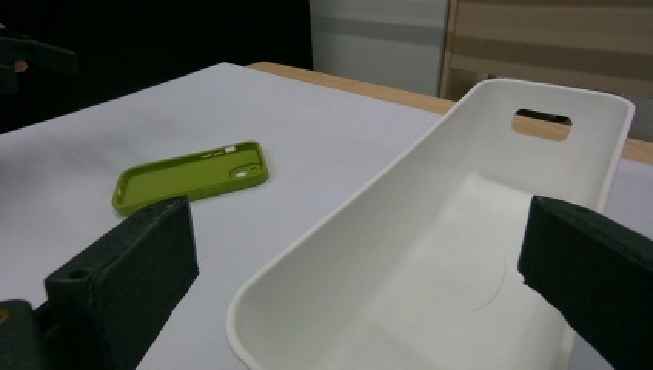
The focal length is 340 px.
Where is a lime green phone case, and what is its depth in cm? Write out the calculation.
Location: (205, 173)
Edges: (114, 194), (264, 161)
Size in pixels = sqrt((264 - 114)**2 + (194 - 161)**2) = 154 px
Physical size ~ 15.2 cm
Distance from the camera = focal length * physical size / size in pixels = 340 * 15.2 / 154 = 33.6 cm
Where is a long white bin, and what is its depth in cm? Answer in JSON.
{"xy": [393, 292], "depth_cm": 22.3}
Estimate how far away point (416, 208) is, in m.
0.23
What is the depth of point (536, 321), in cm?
19.8
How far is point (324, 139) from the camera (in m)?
0.41
